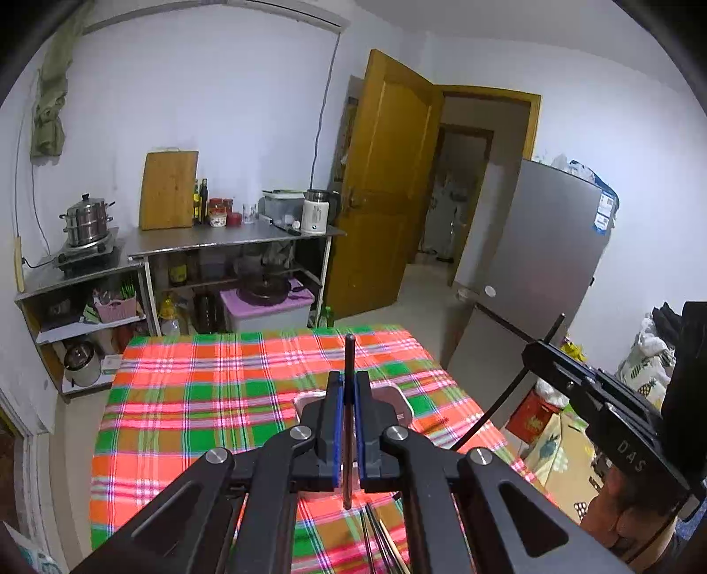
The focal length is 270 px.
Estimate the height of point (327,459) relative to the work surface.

It's 31.3 cm up.

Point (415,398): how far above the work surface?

Its height is 0.0 cm.

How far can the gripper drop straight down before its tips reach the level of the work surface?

The tips are 29.7 cm up.

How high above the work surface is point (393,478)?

Its height is 31.7 cm.

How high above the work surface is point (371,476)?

It's 31.6 cm up.

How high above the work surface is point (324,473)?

It's 31.3 cm up.

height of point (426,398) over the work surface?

It's 0.0 cm up.

